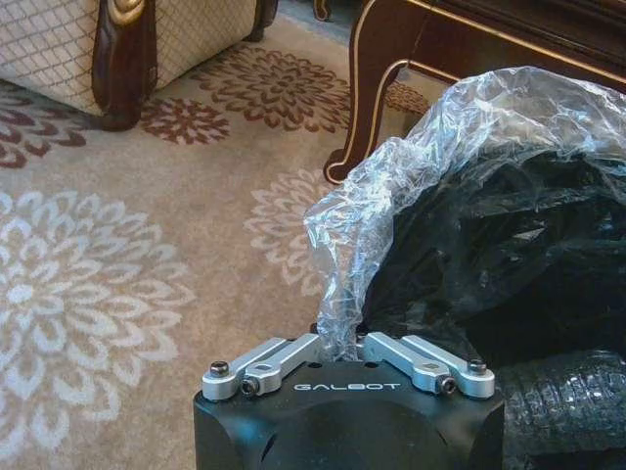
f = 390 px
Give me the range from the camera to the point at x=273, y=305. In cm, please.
64.1
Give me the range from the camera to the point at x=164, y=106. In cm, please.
98.7
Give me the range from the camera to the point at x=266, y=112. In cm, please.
111.0
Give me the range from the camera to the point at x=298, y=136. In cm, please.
106.0
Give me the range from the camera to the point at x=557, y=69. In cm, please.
66.5
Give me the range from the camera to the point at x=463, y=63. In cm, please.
70.4
